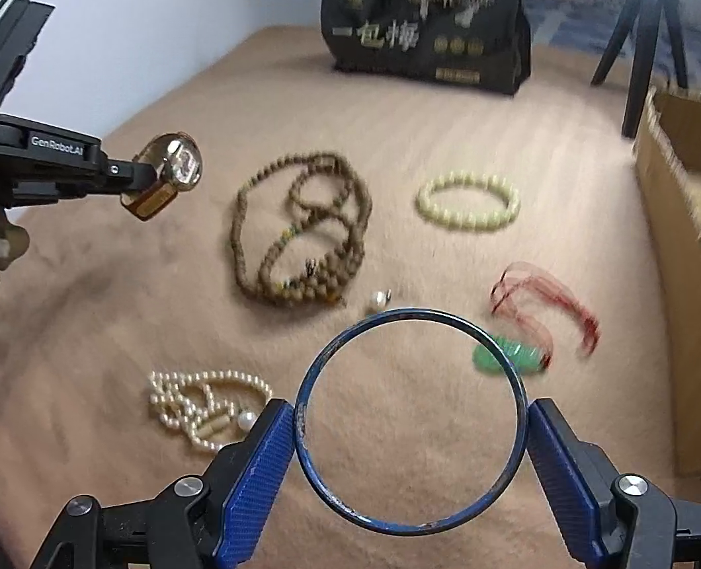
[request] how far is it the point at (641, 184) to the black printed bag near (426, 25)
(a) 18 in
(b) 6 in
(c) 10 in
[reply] (c) 10 in
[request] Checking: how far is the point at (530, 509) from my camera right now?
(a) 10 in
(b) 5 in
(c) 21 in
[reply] (b) 5 in
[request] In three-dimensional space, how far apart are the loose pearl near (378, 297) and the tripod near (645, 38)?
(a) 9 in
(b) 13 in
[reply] (b) 13 in
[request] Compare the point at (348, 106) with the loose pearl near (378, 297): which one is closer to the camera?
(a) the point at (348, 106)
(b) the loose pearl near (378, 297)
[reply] (b) the loose pearl near (378, 297)
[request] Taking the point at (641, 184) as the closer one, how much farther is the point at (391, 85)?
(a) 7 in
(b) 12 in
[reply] (a) 7 in
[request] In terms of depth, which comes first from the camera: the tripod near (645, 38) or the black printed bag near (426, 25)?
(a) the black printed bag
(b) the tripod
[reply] (b) the tripod
